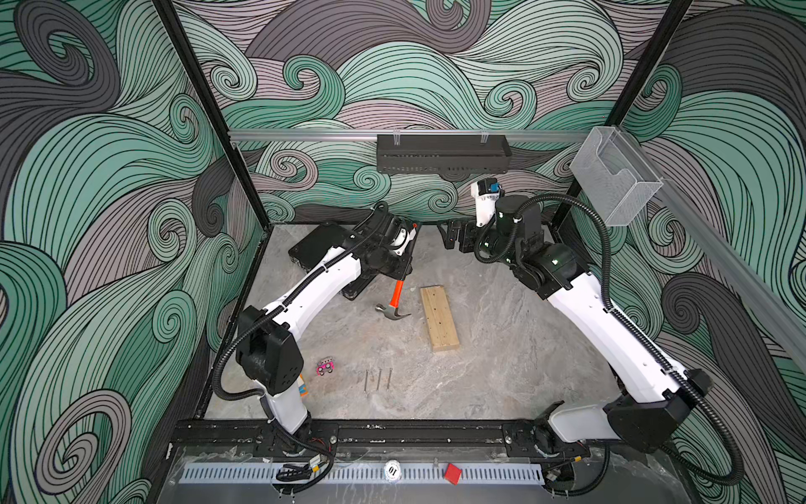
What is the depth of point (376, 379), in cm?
84.5
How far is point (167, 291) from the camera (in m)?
0.75
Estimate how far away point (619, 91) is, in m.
0.88
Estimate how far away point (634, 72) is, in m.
0.83
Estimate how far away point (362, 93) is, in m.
0.90
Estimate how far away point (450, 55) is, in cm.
81.0
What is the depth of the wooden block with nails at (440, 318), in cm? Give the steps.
Edges: (432, 286), (447, 350)
Physical size ≈ 20.4 cm
Apparent size = √((447 - 432)² + (350 - 286)²) = 66 px
Focal length ≈ 310 px
Depth = focal length · physical size / apparent size = 310 · 20.4 / 66 = 95.8 cm
